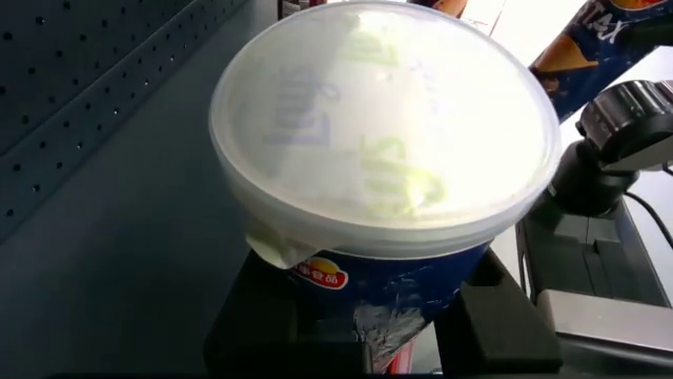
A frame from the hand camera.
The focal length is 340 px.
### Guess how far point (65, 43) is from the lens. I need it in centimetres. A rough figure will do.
27

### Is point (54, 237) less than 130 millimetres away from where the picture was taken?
no

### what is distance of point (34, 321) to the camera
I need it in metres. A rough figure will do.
0.23

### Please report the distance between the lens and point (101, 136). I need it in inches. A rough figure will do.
13

